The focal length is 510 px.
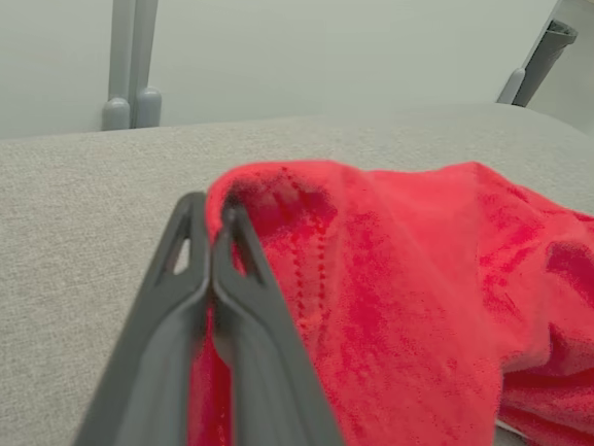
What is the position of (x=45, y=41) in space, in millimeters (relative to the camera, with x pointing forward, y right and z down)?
(523, -287, -210)

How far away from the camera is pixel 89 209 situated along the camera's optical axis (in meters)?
0.273

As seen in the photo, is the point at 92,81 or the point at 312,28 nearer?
the point at 92,81

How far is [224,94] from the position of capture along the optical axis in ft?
2.463

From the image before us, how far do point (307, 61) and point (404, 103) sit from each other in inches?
11.37

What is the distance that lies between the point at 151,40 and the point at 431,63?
57.6 cm

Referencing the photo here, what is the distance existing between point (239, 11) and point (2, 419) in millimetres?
622

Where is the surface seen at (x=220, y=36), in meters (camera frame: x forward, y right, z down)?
(0.682, -0.104, -0.262)

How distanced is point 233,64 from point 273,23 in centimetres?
8.2

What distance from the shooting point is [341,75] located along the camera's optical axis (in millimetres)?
872

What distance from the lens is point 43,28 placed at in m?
0.513

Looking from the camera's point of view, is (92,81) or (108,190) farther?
(92,81)

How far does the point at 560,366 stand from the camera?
8.14 inches

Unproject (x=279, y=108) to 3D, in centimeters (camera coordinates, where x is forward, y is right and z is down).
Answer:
(83.5, -2.9, -19.0)

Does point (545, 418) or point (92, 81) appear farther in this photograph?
point (92, 81)

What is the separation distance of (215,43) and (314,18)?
6.66 inches

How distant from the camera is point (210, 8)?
645 millimetres

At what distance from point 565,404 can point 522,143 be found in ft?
1.201

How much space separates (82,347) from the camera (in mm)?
206

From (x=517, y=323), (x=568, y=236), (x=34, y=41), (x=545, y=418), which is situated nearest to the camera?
(x=517, y=323)

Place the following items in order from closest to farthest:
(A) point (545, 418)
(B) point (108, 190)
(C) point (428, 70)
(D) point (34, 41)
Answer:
1. (A) point (545, 418)
2. (B) point (108, 190)
3. (D) point (34, 41)
4. (C) point (428, 70)

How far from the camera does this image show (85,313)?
21.8cm

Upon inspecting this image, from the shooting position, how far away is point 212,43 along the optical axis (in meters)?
0.680
